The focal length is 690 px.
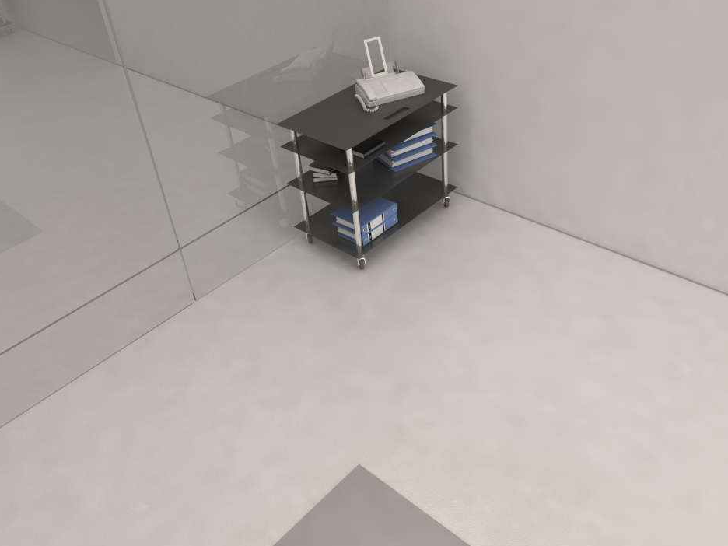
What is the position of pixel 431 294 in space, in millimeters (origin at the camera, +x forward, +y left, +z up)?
(3999, -389, -123)

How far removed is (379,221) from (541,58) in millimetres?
1304

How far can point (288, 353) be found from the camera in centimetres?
371

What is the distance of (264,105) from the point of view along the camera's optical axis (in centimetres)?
394

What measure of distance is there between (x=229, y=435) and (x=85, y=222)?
49.5 inches

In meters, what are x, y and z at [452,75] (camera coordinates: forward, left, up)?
(4.34, -0.55, 1.24)

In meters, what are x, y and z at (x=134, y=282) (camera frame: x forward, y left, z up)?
(3.73, 1.25, -0.05)

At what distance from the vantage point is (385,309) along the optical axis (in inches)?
155

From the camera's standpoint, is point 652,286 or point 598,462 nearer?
point 598,462

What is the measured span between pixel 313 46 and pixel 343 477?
2.45 meters

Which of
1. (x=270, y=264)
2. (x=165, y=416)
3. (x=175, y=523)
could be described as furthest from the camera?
(x=270, y=264)

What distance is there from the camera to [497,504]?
291 cm

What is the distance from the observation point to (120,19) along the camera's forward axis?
10.2ft

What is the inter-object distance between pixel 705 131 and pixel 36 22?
3.13m

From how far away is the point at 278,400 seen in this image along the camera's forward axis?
346 centimetres

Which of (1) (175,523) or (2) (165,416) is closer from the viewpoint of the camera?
(1) (175,523)

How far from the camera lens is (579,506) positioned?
2.87 metres

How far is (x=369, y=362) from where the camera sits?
11.8 ft

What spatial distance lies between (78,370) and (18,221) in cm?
94

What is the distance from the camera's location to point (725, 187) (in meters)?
3.51

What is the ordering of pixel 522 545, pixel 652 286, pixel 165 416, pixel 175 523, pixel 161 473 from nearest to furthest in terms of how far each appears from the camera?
1. pixel 522 545
2. pixel 175 523
3. pixel 161 473
4. pixel 165 416
5. pixel 652 286

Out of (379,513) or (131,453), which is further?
(131,453)

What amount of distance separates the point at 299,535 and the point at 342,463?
39cm
